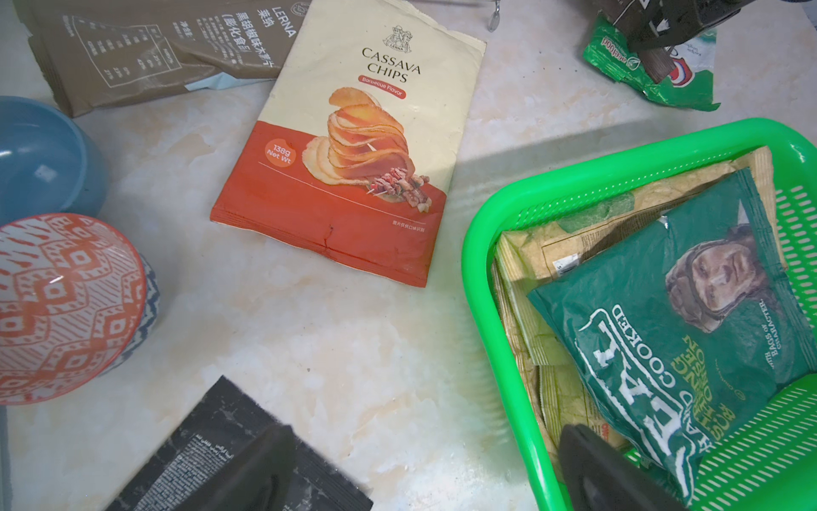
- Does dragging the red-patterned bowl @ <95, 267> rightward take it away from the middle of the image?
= no
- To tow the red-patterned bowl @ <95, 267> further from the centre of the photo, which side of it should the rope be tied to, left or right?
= left
